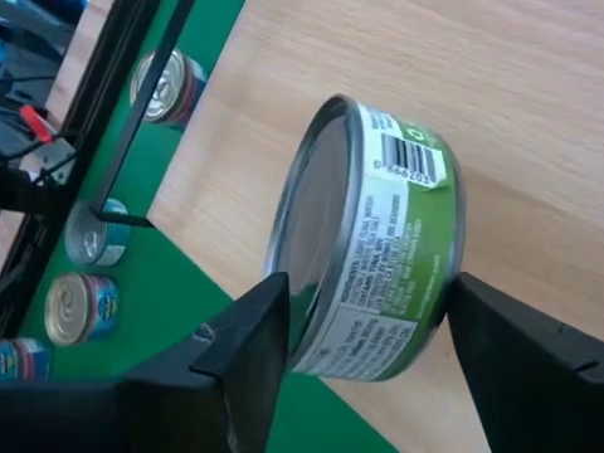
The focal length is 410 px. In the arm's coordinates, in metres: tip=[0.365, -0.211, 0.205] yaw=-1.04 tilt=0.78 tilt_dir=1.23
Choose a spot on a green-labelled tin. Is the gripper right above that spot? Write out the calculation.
Green-labelled tin: at (371, 252)
Spot straight below the gripper: (378, 293)
Gap right in the image ≈ 0.007 m
Gap up in the image ≈ 0.008 m
Image right, in the arm's axes = (cos(yaw), sin(yaw)) = (cos(-1.04), sin(-1.04)) = (0.506, -0.862)
Image up, in the arm's axes = (-sin(yaw), cos(yaw)) = (0.862, 0.506)
Move = gap right × image right + gap up × image up = 0.007 × (0.506, -0.862) + 0.008 × (0.862, 0.506) = (0.010, -0.002) m
Goal = tip + move = (0.365, -0.211) + (0.010, -0.002) = (0.375, -0.213) m
Length of the move = √(0.010² + (-0.002)²) = 0.010 m
Lined up (within 0.02 m)? 0.010 < 0.02, so yes
